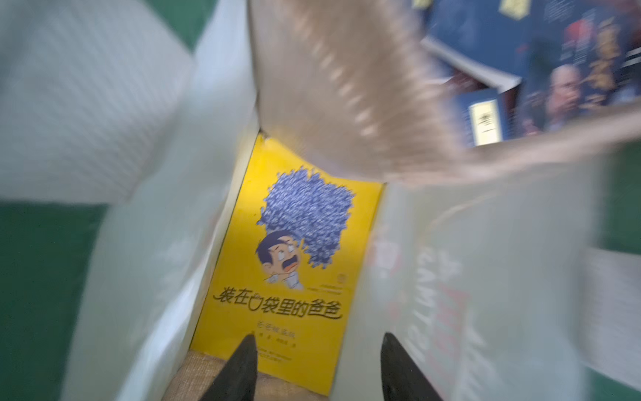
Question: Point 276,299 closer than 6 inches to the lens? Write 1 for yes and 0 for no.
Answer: 0

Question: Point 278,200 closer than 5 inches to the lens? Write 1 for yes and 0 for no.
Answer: 0

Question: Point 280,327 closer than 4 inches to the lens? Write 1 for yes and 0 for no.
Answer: 0

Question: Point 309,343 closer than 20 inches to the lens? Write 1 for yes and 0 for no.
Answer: 1

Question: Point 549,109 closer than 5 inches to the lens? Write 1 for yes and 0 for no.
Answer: 0

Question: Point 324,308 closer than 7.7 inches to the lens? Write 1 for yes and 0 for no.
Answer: 0

